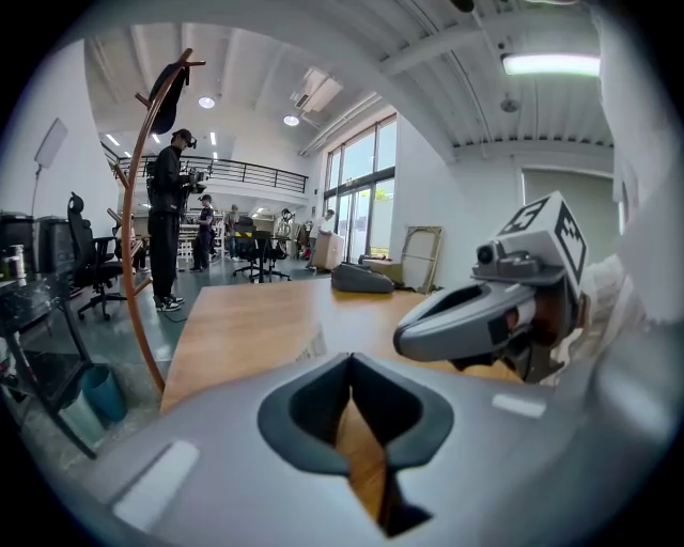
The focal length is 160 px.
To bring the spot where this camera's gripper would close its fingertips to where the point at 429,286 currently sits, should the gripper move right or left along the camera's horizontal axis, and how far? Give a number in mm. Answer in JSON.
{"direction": "right", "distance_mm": 1407}

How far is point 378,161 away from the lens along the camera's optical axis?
380.8 cm

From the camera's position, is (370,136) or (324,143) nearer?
(370,136)

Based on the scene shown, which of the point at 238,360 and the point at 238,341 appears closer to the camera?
the point at 238,360

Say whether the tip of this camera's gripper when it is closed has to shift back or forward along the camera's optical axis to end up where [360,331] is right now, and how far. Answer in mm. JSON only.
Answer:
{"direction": "forward", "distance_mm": 316}

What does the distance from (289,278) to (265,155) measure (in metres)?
5.24

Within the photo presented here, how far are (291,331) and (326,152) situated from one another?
22.338ft

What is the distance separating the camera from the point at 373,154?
3921mm

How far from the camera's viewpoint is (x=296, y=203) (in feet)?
19.84

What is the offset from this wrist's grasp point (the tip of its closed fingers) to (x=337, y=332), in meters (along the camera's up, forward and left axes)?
(-0.104, 0.300, 0.029)

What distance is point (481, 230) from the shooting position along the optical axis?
195.7 centimetres

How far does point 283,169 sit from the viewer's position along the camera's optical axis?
5329 mm

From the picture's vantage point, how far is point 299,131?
506.2 centimetres

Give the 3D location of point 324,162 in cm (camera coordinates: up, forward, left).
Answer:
(419.3, 539.5, 78.9)

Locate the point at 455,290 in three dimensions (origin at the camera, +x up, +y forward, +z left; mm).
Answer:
(-16, 136, -105)

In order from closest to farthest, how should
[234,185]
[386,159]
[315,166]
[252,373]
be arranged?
[252,373]
[386,159]
[234,185]
[315,166]

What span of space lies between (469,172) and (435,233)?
1.19 metres

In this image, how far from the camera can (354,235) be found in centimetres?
471.9

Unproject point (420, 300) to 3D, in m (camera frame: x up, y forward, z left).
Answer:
(-0.133, 0.736, -0.365)

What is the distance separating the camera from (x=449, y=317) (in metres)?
0.10

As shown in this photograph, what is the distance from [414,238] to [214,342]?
10.236 ft

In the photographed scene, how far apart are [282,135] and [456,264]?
705.2cm

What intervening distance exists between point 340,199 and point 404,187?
8.767 ft

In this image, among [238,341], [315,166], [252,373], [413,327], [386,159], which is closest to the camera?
[413,327]

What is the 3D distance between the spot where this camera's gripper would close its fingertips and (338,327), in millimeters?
347

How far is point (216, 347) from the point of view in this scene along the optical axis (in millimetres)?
274

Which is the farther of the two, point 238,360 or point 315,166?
point 315,166
